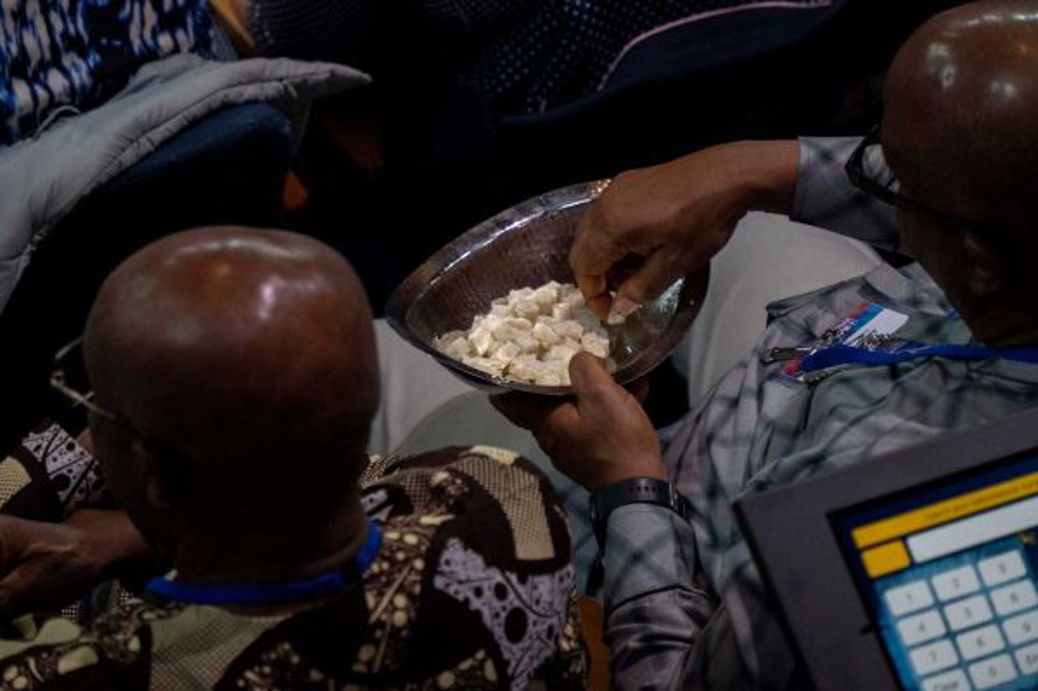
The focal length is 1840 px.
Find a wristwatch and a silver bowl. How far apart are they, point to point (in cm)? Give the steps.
Wristwatch: pixel (634, 496), depth ≈ 137.7 cm
Silver bowl: pixel (528, 264), depth ≈ 159.5 cm
Offset in the image plane ≈ 19.9 cm
Depth offset = 159.5 - 137.7 = 21.8 cm
Distance = sqrt(offset in the image plane^2 + depth offset^2) = sqrt(19.9^2 + 21.8^2) = 29.5 cm
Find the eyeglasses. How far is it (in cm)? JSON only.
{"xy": [893, 196], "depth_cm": 127.5}
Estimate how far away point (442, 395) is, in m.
1.63
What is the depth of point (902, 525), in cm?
109.2
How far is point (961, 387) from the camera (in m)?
1.27
